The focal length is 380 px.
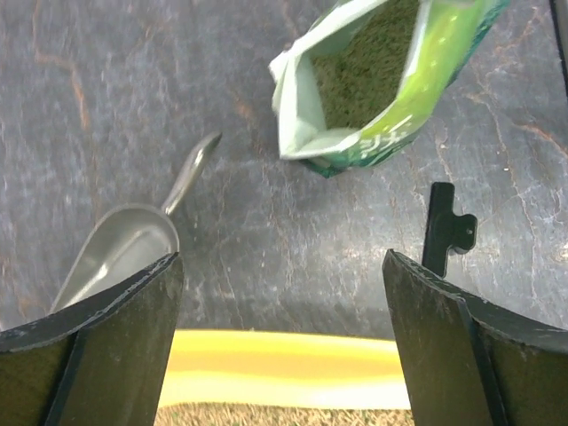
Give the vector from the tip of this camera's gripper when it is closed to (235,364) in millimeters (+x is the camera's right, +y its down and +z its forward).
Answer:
(-30, 75, 89)

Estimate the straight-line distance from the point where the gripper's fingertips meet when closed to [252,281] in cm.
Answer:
22.9

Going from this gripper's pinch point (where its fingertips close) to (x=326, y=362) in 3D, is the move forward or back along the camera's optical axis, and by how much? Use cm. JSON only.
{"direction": "forward", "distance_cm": 10.2}

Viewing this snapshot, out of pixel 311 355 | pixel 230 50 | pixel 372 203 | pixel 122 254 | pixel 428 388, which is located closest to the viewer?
pixel 428 388

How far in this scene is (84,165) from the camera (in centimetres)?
39.7

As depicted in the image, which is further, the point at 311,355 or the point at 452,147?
the point at 452,147

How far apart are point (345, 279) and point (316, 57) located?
23.7 cm

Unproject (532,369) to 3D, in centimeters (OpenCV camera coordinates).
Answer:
(4.0, 2.5, 6.0)

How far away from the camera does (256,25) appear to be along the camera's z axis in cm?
44.5

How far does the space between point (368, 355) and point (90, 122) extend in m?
0.36

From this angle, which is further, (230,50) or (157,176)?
(230,50)

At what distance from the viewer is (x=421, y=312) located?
0.11 metres

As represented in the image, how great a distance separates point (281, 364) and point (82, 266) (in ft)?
0.69

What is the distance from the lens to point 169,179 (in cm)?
39.5

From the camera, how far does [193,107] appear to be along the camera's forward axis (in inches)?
16.41

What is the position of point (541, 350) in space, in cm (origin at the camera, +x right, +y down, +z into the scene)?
(4.1, 2.2, 6.0)

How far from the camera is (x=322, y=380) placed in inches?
8.60

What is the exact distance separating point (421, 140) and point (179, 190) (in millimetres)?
259

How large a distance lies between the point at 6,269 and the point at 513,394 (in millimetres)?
432

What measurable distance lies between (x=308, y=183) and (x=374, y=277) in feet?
0.38

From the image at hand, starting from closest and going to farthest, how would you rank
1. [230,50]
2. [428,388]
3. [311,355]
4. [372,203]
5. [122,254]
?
1. [428,388]
2. [311,355]
3. [122,254]
4. [372,203]
5. [230,50]

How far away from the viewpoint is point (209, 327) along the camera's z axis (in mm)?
359

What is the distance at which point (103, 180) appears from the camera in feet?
1.29

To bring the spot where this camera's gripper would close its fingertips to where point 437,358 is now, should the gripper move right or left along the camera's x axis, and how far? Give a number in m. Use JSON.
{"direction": "right", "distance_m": 0.039}

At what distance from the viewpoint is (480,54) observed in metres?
0.44

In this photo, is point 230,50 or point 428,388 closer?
point 428,388

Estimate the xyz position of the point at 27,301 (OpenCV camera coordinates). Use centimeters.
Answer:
(-24.1, 8.3, 36.1)
